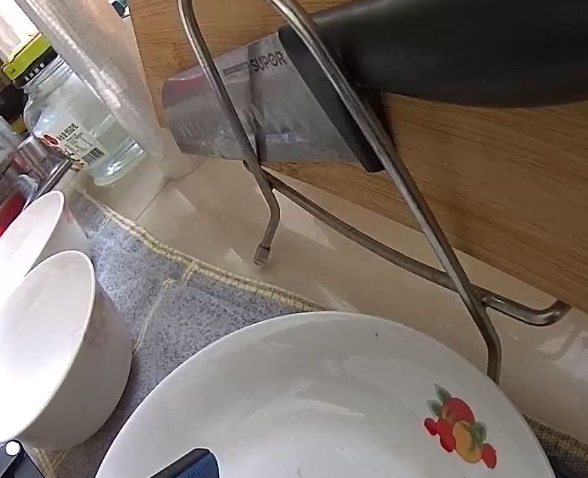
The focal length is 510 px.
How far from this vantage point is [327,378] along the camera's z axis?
0.175 m

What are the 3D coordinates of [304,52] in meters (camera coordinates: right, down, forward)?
(0.001, -0.050, 0.132)

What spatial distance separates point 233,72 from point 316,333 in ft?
0.322

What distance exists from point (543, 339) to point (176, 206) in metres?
0.260

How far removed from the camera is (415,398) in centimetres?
15.4

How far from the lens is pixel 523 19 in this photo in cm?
7.0

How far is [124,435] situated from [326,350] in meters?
0.093

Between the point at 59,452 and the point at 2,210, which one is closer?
the point at 59,452

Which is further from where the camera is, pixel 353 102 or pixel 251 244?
pixel 251 244

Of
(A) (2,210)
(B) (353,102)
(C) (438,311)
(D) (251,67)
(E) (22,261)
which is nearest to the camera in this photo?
(B) (353,102)

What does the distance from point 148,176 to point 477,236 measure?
1.091 feet

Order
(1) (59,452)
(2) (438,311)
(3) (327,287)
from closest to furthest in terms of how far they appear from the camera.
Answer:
(2) (438,311) → (3) (327,287) → (1) (59,452)

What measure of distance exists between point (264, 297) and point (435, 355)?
112mm

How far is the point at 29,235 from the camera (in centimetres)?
36.2

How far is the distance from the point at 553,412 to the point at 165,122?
0.830ft

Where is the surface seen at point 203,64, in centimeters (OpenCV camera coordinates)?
(-3.2, -6.0, 16.7)

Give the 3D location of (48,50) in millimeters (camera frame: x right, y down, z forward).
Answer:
(-208, -165, 379)

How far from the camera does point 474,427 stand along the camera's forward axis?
133 millimetres

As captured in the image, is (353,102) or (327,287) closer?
(353,102)

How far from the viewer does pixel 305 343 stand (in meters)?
0.179

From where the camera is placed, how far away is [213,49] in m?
0.206

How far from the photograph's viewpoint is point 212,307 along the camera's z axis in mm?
256

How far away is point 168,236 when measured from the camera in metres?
0.330
